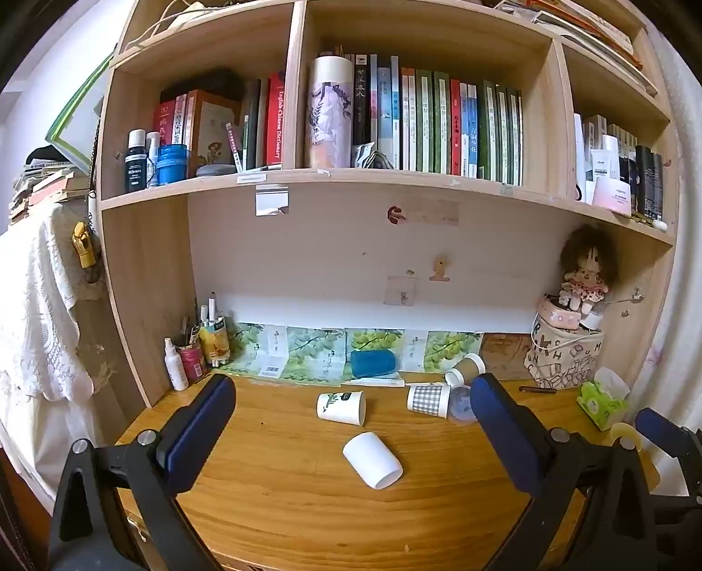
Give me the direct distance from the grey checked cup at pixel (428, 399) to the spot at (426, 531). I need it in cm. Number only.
27.3

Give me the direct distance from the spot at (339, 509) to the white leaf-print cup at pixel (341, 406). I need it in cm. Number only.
20.2

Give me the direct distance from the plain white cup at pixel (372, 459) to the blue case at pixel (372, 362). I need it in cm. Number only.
30.4

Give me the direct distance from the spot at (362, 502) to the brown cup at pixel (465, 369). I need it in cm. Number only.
39.1

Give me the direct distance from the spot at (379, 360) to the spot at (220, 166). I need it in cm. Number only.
56.5

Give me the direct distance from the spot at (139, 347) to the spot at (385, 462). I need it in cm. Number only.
53.5

